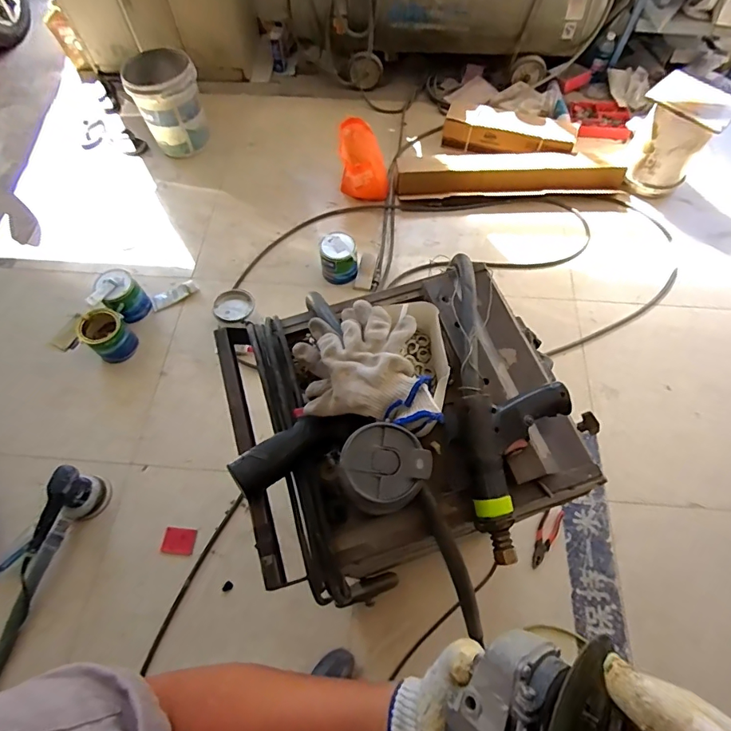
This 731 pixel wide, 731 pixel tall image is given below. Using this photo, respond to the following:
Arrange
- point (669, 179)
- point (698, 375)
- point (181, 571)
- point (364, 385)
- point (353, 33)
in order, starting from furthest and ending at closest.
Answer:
1. point (353, 33)
2. point (669, 179)
3. point (698, 375)
4. point (181, 571)
5. point (364, 385)

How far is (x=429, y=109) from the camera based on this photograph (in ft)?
7.98

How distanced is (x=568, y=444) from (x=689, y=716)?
41.8 cm

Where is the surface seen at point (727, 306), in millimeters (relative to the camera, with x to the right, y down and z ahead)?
(1482, -243, 1832)

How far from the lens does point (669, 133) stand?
190.3 centimetres

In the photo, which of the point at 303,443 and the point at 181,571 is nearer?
the point at 303,443

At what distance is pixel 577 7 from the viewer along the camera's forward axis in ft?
7.08

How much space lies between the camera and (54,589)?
4.426ft

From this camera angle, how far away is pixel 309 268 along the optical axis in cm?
197.0

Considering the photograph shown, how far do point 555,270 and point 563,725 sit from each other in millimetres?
1899

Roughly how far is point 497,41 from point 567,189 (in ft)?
2.89

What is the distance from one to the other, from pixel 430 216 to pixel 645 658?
5.962 feet

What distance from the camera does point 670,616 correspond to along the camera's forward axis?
142.9cm

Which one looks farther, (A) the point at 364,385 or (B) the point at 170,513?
(B) the point at 170,513

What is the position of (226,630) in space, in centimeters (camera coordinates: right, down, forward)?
(-41.0, 78.1, 131.6)

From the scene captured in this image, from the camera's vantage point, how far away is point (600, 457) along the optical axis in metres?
1.58

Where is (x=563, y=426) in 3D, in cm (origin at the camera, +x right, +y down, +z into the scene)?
(28.2, 8.7, 63.6)

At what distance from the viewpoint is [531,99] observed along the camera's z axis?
237.4cm

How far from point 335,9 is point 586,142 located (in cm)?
143.9

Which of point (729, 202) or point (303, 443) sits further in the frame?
point (729, 202)

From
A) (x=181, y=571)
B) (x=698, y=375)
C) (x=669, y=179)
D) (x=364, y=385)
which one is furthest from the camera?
(x=669, y=179)

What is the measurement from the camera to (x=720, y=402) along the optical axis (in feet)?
5.40

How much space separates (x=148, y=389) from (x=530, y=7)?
2501mm
